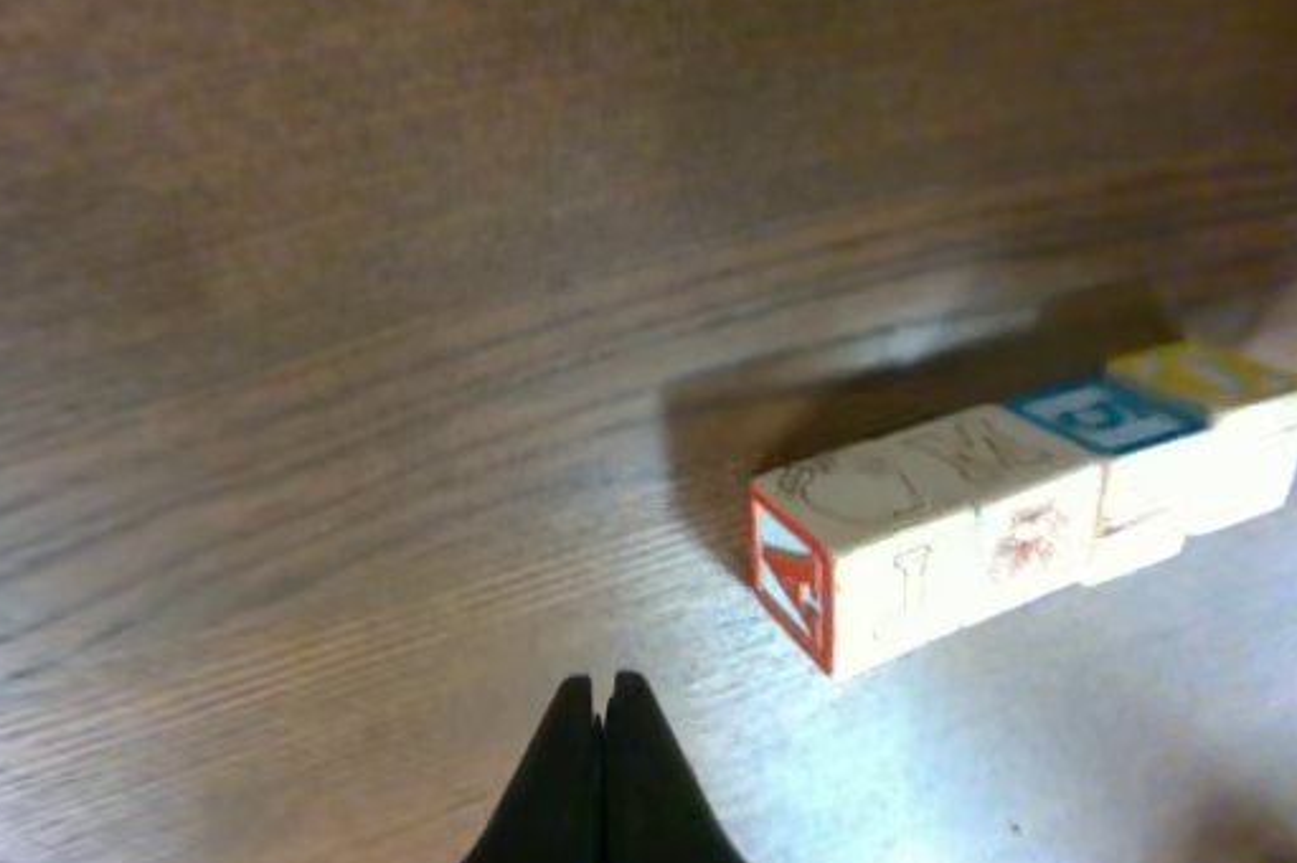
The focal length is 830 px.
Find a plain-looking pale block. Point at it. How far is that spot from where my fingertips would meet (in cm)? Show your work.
Where the fingertips would meet: pixel (603, 716), depth: about 9.5 cm
Plain-looking pale block: pixel (1255, 399), depth: about 17.0 cm
Forward = object depth - fingertip depth = 17.0 - 9.5 = 7.5 cm
Right of the fingertips: about 13.5 cm
Down from the fingertips: about -3.9 cm
Straight-line distance = sqrt(forward^2 + right^2 + down^2) = sqrt(7.5^2 + 13.5^2 + (-3.9)^2) = 15.9 cm
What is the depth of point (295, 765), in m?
0.153
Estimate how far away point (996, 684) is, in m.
0.227
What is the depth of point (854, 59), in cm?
14.0
